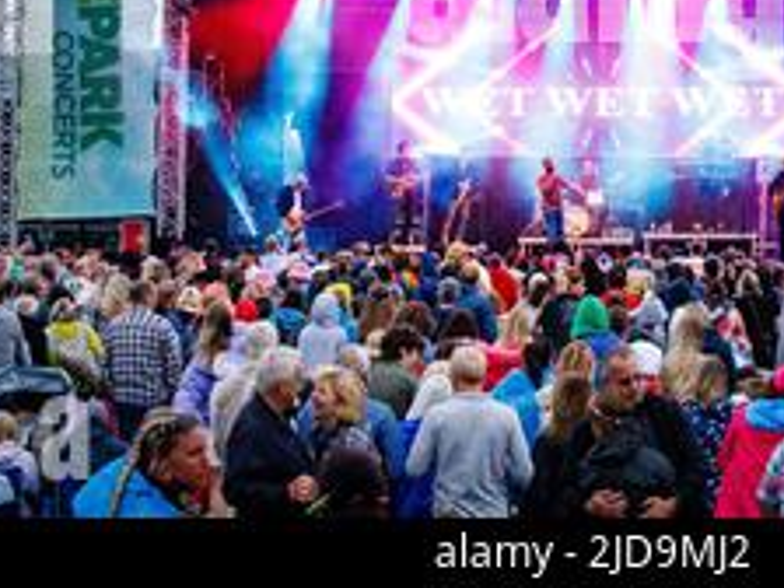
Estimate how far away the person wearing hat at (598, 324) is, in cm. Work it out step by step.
Edges: (576, 303), (618, 346)
Physical span ≈ 30.3 cm
Span in the image = √((618 - 576)² + (346 - 303)²) = 60 px
Focal length ≈ 2260 px
Depth = focal length × physical span / span in the image = 2260 × 30.3 / 60 = 1141.3 cm
